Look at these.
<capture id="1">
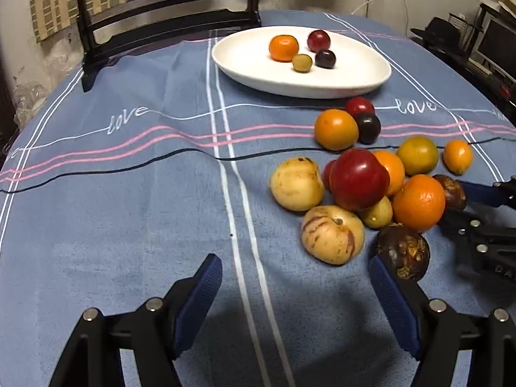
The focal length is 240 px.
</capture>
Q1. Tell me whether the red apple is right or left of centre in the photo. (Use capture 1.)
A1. right

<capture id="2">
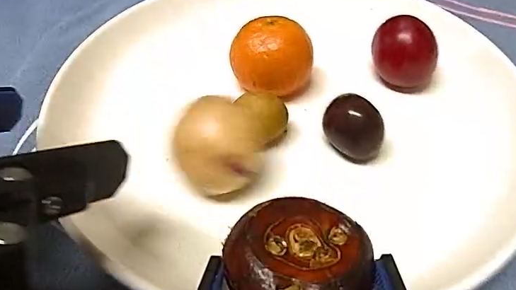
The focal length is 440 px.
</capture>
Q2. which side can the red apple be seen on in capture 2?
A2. right

